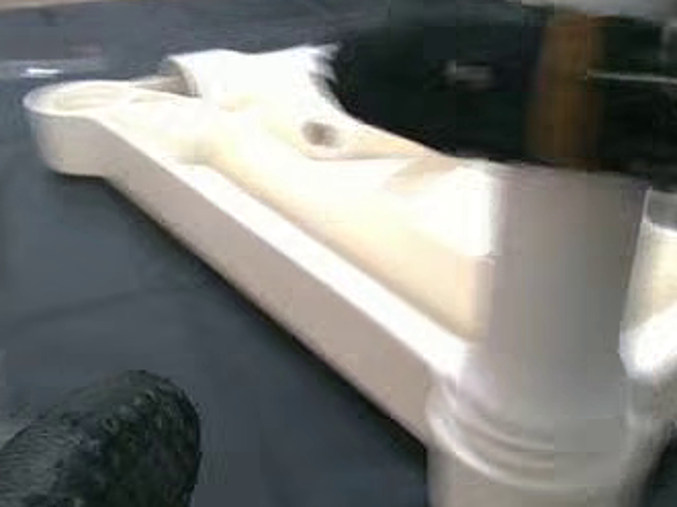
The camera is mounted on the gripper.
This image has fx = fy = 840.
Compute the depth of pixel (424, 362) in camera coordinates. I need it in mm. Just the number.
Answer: 245
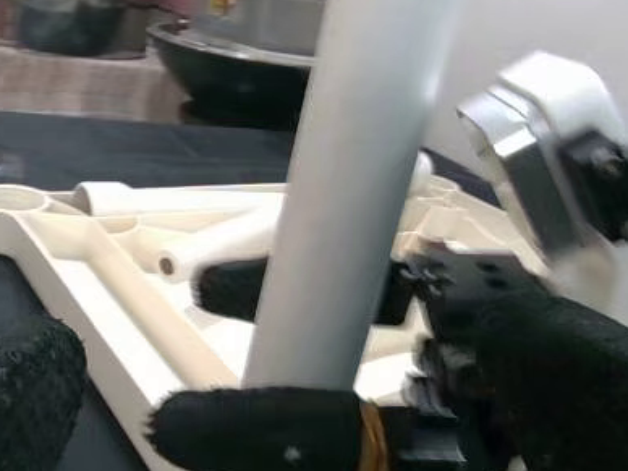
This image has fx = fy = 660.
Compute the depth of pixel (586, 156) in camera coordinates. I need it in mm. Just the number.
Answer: 186
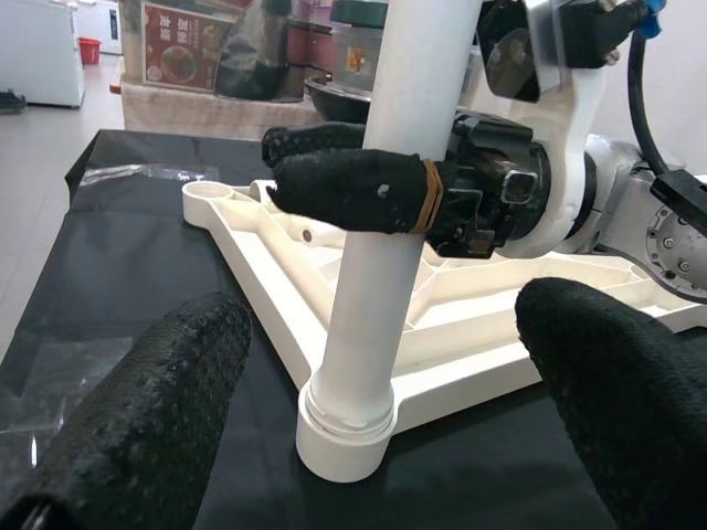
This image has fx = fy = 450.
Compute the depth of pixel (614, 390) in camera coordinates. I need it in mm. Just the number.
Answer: 70
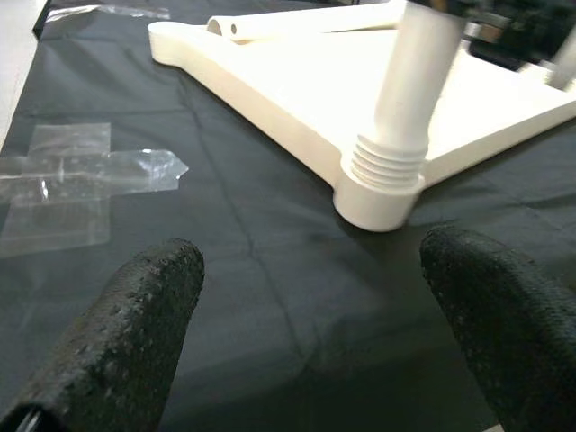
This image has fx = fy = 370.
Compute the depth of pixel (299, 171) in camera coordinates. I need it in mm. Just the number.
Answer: 295
